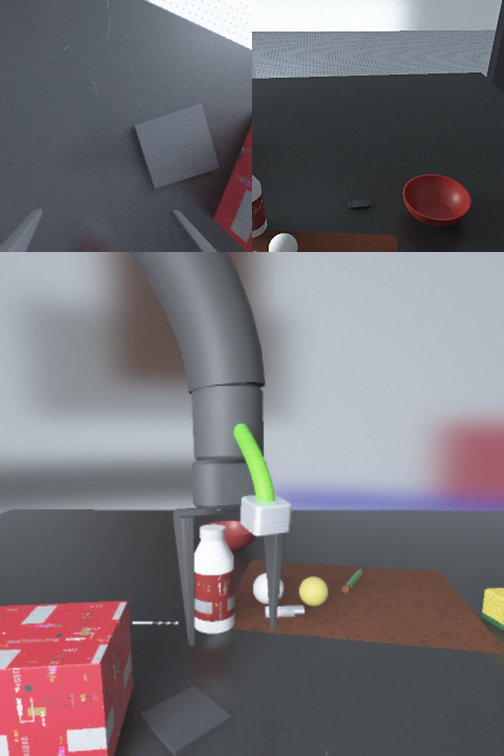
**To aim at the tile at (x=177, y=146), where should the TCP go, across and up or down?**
Adjust 5.7 centimetres to the right and 3.1 centimetres up.

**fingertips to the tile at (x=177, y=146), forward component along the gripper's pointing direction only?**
Around 4.6 centimetres forward.

